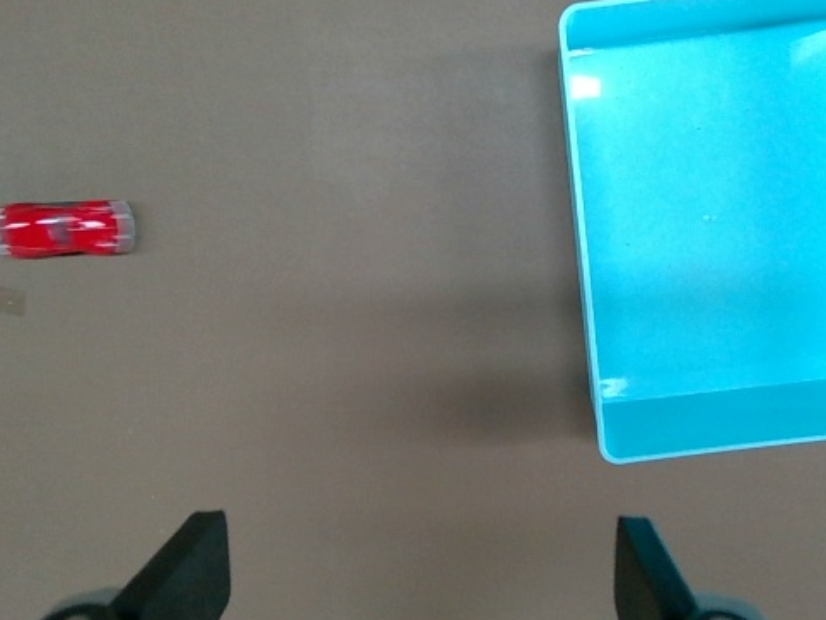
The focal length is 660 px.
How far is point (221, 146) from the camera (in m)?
0.546
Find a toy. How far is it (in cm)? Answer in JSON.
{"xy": [63, 229], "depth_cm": 52.3}
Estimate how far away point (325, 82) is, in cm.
53.5
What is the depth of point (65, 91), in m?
0.541
